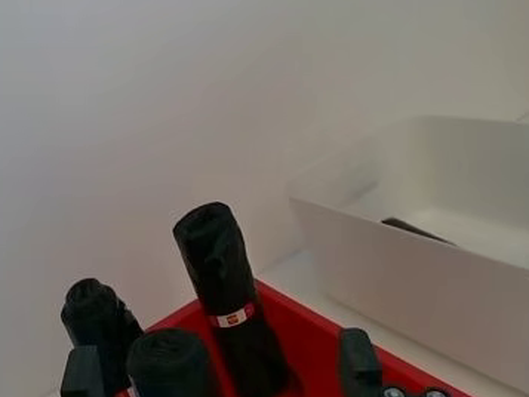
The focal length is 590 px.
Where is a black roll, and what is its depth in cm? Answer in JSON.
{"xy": [208, 233], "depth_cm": 39.3}
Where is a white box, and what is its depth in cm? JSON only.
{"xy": [513, 191], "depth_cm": 54.3}
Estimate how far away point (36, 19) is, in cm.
47.8
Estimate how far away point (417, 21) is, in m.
0.68
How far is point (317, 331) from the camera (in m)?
0.42
